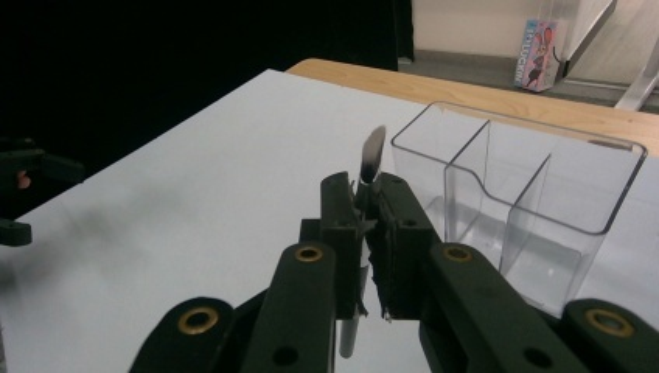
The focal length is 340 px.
point (x=395, y=338) distance from lens ... 0.236 m
viewer distance to point (x=655, y=163) ... 0.289 m
depth reading for point (x=468, y=199) ... 0.209 m
